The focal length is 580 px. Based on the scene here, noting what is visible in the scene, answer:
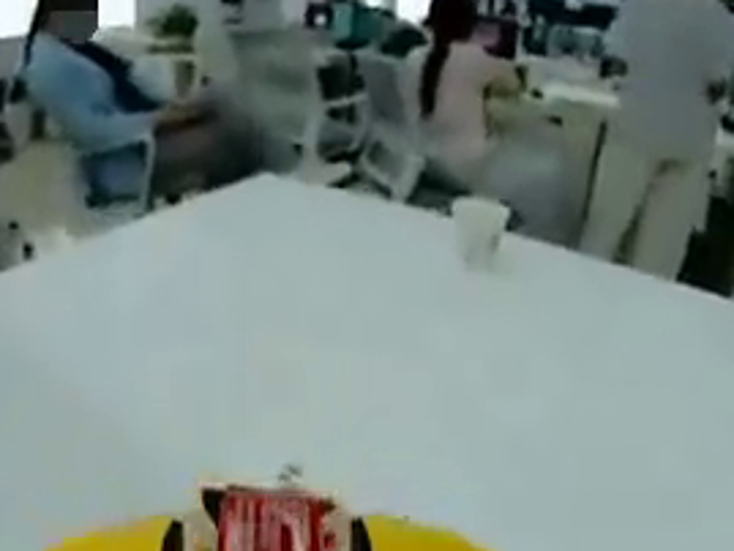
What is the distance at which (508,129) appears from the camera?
7.801 feet

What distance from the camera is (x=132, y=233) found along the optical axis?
77.5 cm

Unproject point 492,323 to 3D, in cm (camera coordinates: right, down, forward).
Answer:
(14.2, 5.4, 63.9)

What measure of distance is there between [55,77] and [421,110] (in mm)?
1281

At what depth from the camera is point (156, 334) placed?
55.7cm

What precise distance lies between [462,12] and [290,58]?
753 mm

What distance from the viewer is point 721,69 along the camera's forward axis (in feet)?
5.42

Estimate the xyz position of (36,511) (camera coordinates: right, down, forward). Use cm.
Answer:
(-22.2, 17.0, 33.1)

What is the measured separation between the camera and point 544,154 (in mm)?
2392

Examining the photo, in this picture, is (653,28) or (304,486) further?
(653,28)

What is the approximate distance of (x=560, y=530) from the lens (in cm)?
37.6

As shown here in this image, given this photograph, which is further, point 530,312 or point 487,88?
point 487,88

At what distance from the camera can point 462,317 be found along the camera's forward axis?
646 millimetres

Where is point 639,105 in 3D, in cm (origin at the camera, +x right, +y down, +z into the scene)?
(98.9, -58.1, 183.1)

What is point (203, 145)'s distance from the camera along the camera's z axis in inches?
73.38

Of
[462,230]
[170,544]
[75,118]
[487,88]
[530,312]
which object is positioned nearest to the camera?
[170,544]

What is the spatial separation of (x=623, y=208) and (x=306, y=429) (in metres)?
1.97

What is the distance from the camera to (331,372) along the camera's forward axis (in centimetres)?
53.2

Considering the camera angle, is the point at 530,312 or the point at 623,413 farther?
the point at 530,312

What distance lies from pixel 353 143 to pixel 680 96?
1356 mm

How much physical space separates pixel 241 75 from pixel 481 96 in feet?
3.53

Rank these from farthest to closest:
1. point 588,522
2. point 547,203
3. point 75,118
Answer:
1. point 547,203
2. point 75,118
3. point 588,522

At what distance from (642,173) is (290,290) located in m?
1.76
